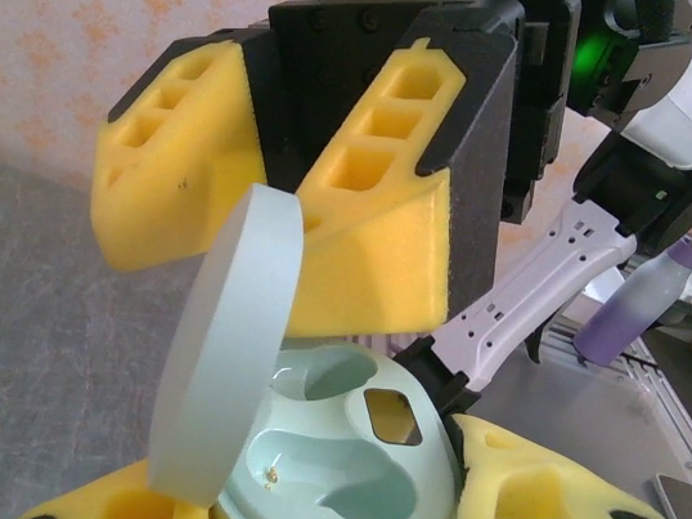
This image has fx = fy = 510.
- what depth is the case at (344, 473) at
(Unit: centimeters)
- approx. 7.9 centimeters
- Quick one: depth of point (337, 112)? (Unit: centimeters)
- approx. 15.2 centimeters
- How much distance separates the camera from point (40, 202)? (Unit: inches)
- approx. 25.9 inches
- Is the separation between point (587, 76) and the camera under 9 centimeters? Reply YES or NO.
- NO
